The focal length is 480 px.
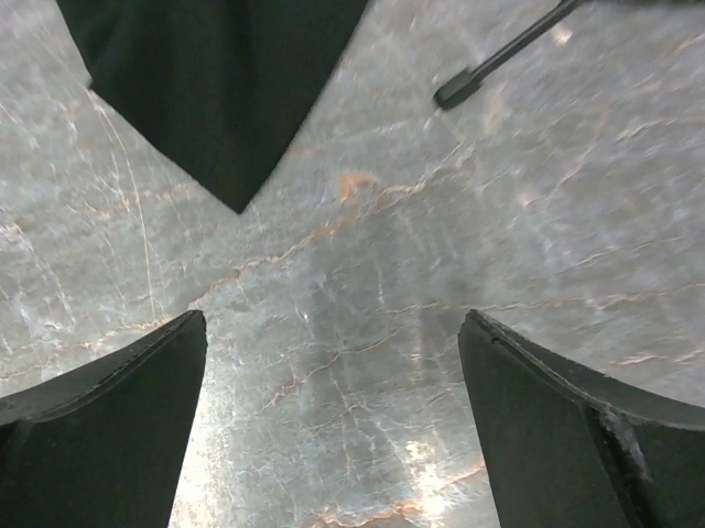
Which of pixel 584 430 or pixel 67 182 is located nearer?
pixel 584 430

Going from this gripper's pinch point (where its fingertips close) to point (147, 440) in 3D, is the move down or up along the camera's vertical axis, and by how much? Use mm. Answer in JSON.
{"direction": "down", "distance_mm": 21}

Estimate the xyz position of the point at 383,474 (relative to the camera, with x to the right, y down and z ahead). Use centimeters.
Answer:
(1.4, 9.3, 21.0)

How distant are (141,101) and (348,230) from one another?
0.372ft

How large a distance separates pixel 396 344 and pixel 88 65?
202mm

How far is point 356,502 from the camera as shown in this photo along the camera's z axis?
0.684 ft

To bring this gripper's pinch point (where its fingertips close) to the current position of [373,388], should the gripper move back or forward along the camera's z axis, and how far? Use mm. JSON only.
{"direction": "forward", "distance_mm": 65}

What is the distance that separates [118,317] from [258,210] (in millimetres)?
84

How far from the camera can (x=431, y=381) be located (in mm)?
214

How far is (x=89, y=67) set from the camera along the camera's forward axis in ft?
0.749

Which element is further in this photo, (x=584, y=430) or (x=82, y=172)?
(x=82, y=172)

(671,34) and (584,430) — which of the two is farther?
(671,34)

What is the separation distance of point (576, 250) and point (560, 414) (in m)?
0.154

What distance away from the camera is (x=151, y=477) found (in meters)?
0.104

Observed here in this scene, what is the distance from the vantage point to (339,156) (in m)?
0.229

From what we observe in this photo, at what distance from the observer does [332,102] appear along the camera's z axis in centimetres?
23.3

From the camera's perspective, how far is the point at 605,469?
2.77 inches

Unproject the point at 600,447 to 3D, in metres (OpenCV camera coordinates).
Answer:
(0.037, 0.027, 0.072)

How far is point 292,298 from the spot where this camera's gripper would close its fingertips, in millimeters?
75

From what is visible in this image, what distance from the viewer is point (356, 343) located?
0.712 feet

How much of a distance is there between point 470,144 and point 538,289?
75 mm

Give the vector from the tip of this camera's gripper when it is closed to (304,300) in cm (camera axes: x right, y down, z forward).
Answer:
(-1.6, 0.0, 7.1)

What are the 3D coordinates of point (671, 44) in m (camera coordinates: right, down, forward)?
(0.152, -0.105, 0.231)

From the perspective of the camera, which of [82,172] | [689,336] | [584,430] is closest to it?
[584,430]

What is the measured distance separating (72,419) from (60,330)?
17.9cm

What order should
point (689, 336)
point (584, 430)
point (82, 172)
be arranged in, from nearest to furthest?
point (584, 430) → point (689, 336) → point (82, 172)

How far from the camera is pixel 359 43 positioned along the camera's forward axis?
0.777ft
